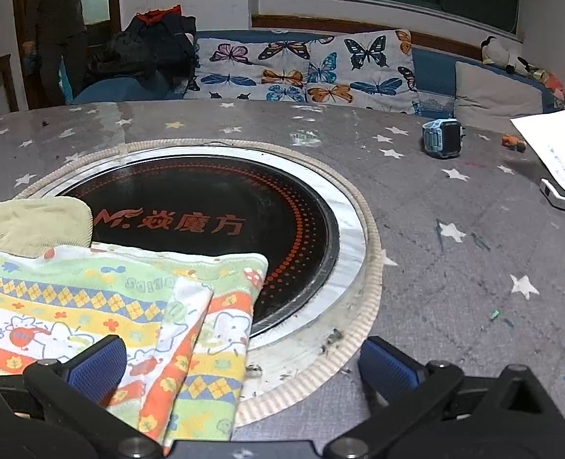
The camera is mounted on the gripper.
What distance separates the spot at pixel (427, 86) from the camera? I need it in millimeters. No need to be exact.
Roughly 1764 millimetres.
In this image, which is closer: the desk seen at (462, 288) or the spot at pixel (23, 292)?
The spot at pixel (23, 292).
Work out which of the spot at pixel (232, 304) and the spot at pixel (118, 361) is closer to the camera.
The spot at pixel (118, 361).
